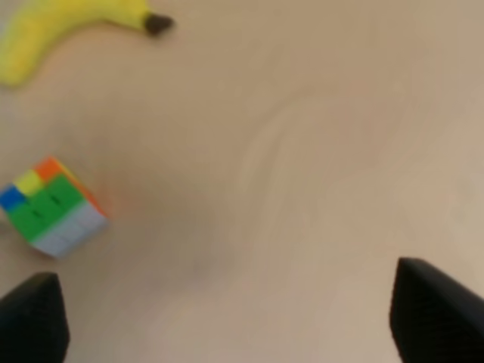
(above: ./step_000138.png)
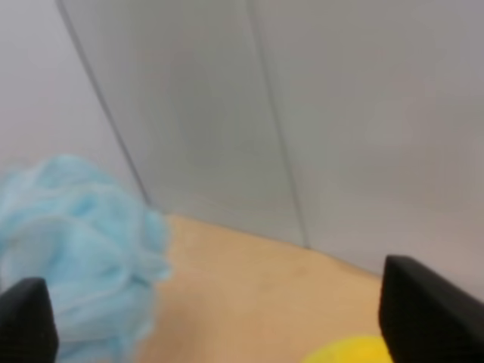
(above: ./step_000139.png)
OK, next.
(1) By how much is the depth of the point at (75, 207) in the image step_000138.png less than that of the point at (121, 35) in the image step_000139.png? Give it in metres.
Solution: 0.350 m
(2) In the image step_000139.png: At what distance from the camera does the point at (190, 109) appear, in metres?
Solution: 0.719 m
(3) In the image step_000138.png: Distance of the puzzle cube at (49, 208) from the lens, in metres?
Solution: 0.375 m
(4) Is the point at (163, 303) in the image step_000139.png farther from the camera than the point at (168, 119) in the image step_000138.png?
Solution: yes
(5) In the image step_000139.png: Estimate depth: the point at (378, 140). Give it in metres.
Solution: 0.524 m
